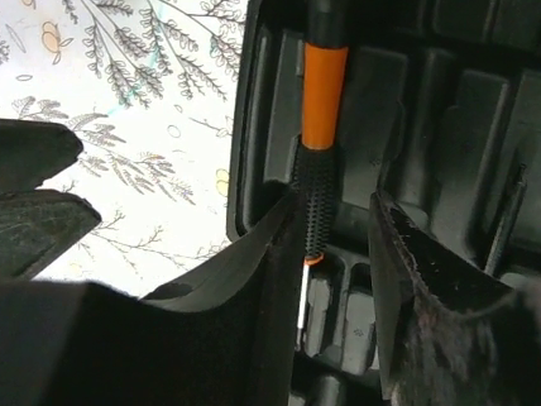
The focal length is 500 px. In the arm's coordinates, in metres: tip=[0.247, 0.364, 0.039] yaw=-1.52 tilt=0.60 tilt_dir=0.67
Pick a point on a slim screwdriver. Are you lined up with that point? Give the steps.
Slim screwdriver: at (320, 101)
Where the gripper would land, going straight down: (346, 190)
Offset right in the image ≈ -0.005 m
Offset up in the image ≈ 0.030 m
Image right, in the arm's axes = (cos(yaw), sin(yaw)) = (cos(-1.52), sin(-1.52)) = (0.051, -0.999)
Image up, in the arm's axes = (-sin(yaw), cos(yaw)) = (0.999, 0.051)
Move = offset right × image right + offset up × image up = -0.005 × (0.051, -0.999) + 0.030 × (0.999, 0.051) = (0.030, 0.007) m
New position = tip + move = (0.247, 0.364) + (0.030, 0.007) = (0.277, 0.371) m
Distance to move = √(0.030² + 0.007²) = 0.031 m
Lined up (within 0.02 m)? 0.031 ≥ 0.02, so no
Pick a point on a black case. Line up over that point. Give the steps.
Black case: at (261, 84)
Where the gripper would land, going straight down: (346, 190)
Offset right in the image ≈ -0.024 m
Offset up in the image ≈ 0.033 m
Image right, in the arm's axes = (cos(yaw), sin(yaw)) = (cos(-1.52), sin(-1.52)) = (0.051, -0.999)
Image up, in the arm's axes = (-sin(yaw), cos(yaw)) = (0.999, 0.051)
Move = offset right × image right + offset up × image up = -0.024 × (0.051, -0.999) + 0.033 × (0.999, 0.051) = (0.032, 0.026) m
New position = tip + move = (0.247, 0.364) + (0.032, 0.026) = (0.279, 0.390) m
Distance to move = √(0.032² + 0.026²) = 0.041 m
Lined up already (within 0.02 m)? 0.041 ≥ 0.02, so no
